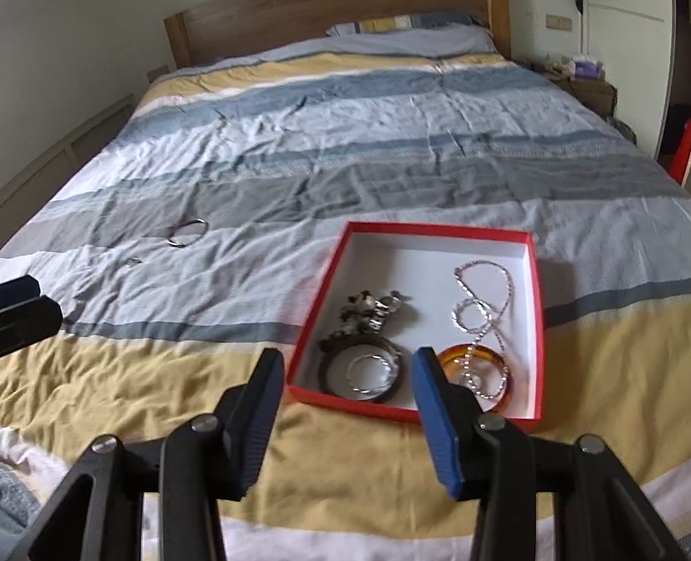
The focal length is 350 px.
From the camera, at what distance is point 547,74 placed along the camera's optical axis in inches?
50.52

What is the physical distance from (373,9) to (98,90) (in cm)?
164.9

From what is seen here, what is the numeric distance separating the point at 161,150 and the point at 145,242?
516 millimetres

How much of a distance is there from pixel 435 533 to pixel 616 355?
221mm

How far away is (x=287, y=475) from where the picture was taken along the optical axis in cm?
24.6

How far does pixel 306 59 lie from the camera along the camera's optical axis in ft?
4.13

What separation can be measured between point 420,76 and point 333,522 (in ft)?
3.87

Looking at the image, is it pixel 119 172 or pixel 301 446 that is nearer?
pixel 301 446

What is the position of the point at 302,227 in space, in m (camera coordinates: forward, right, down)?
(0.476, -0.059, -0.073)

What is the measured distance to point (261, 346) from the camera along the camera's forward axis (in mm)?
338

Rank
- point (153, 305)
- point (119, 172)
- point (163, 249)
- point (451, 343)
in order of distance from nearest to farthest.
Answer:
point (451, 343) → point (153, 305) → point (163, 249) → point (119, 172)

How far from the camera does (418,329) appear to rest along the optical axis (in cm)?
32.8

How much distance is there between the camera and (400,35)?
1.26m

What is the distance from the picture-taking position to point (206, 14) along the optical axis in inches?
55.11

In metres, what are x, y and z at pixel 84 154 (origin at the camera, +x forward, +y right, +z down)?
(1.475, -1.473, -0.689)

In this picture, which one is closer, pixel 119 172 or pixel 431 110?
pixel 431 110

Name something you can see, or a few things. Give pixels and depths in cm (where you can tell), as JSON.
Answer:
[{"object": "red box", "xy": [537, 315], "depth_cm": 27.6}, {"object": "dark bangle", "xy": [330, 376]}, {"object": "silver chain", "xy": [473, 315]}, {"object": "amber bangle", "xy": [491, 365]}]

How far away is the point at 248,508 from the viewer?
22.9 cm
